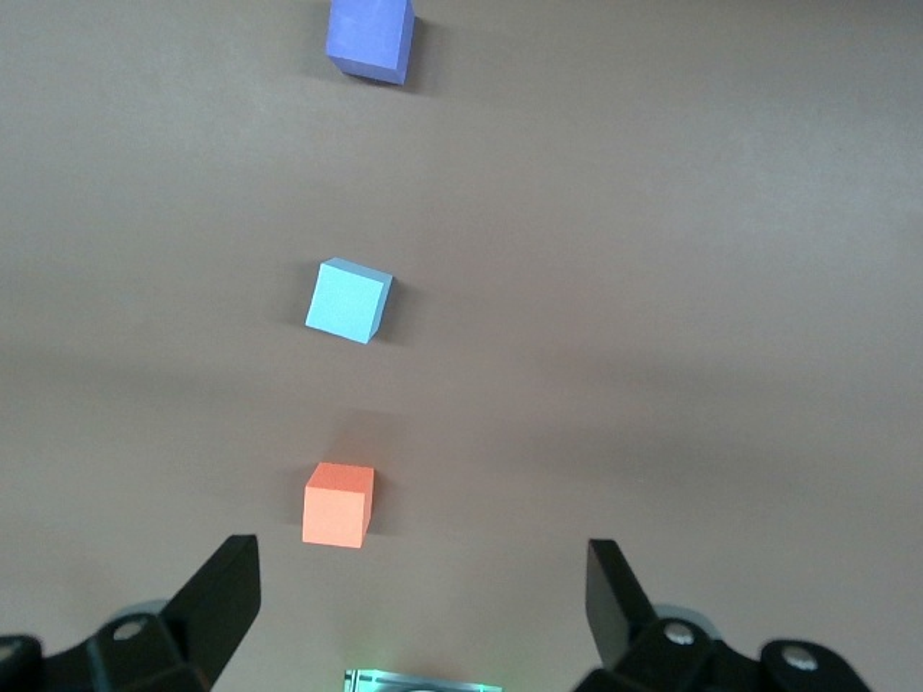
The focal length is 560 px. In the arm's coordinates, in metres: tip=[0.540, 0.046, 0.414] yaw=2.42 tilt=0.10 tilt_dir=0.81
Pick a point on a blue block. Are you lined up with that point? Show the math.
Blue block: pixel (351, 291)
Where the gripper would land: (451, 317)
Offset right in the image ≈ -0.089 m
Offset up in the image ≈ 0.035 m
Image right, in the arm's axes = (cos(yaw), sin(yaw)) = (cos(2.42), sin(2.42)) = (-0.751, 0.661)
Image up, in the arm's axes = (-sin(yaw), cos(yaw)) = (-0.661, -0.751)
Move = offset right × image right + offset up × image up = -0.089 × (-0.751, 0.661) + 0.035 × (-0.661, -0.751) = (0.044, -0.085) m
Goal = tip + move = (0.540, 0.046) + (0.044, -0.085) = (0.584, -0.039) m
Distance to move = √(0.044² + (-0.085)²) = 0.096 m
Lined up (within 0.02 m)? 0.096 ≥ 0.02, so no
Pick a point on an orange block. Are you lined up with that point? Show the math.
Orange block: pixel (338, 490)
Where the gripper would land: (451, 317)
Offset right in the image ≈ -0.115 m
Offset up in the image ≈ -0.166 m
Image right, in the arm's axes = (cos(yaw), sin(yaw)) = (cos(2.42), sin(2.42)) = (-0.751, 0.661)
Image up, in the arm's axes = (-sin(yaw), cos(yaw)) = (-0.661, -0.751)
Move = offset right × image right + offset up × image up = -0.115 × (-0.751, 0.661) + (-0.166) × (-0.661, -0.751) = (0.196, 0.049) m
Goal = tip + move = (0.540, 0.046) + (0.196, 0.049) = (0.736, 0.095) m
Distance to move = √(0.196² + 0.049²) = 0.202 m
Lined up (within 0.02 m)? 0.202 ≥ 0.02, so no
